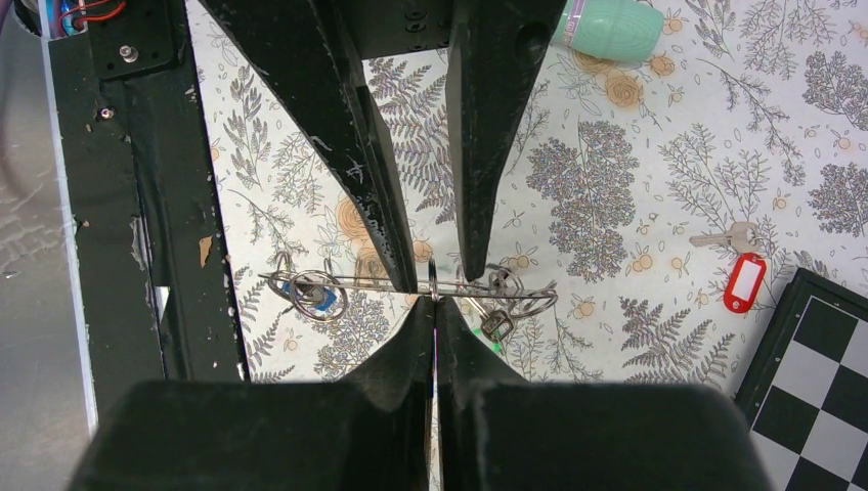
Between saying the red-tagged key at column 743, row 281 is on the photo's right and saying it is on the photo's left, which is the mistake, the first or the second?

the second

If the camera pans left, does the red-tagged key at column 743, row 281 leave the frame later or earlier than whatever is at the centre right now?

earlier

